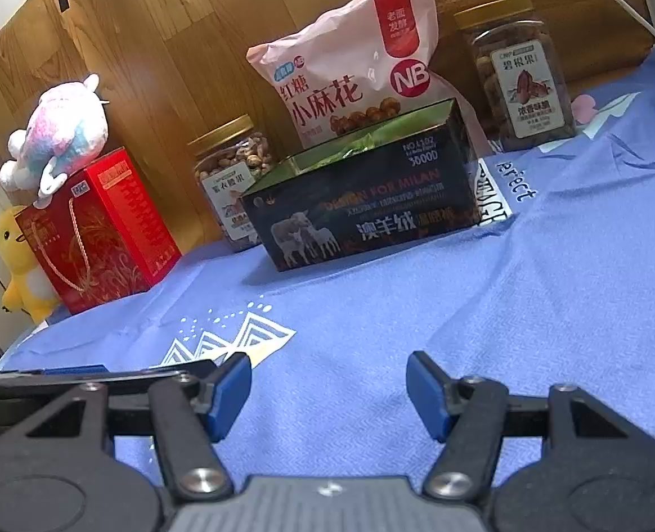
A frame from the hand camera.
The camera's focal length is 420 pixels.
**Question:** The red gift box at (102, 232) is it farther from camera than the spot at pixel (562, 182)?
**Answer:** yes

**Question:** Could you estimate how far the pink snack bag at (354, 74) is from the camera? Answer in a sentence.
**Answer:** The depth is 431 mm.

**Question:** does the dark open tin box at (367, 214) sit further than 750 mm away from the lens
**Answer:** no

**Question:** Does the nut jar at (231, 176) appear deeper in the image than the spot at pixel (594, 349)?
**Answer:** yes

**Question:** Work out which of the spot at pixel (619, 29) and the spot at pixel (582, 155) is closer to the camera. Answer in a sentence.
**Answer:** The spot at pixel (582, 155) sits closer.

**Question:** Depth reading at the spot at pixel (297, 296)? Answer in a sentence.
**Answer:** The spot at pixel (297, 296) sits about 335 mm away.

